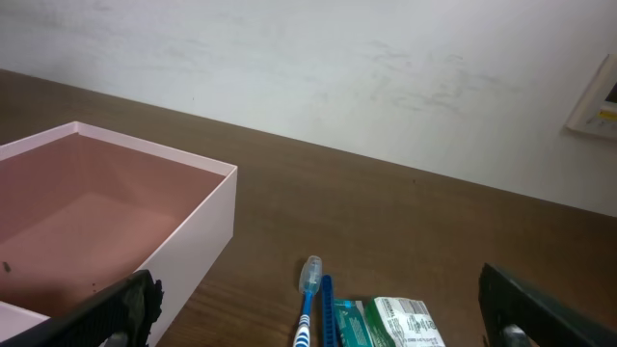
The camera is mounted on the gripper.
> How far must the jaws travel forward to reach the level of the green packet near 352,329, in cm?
Still 11.7 cm.
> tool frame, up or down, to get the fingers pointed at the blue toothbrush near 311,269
It's down.
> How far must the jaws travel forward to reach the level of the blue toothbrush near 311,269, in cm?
Still 17.2 cm.
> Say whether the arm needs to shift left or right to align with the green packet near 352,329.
That's right.
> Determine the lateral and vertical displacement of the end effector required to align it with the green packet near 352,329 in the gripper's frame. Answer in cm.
Move the gripper 4.0 cm right and 16.4 cm down.
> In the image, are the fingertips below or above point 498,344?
In the image, the fingertips are above point 498,344.
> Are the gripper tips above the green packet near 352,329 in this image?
Yes.
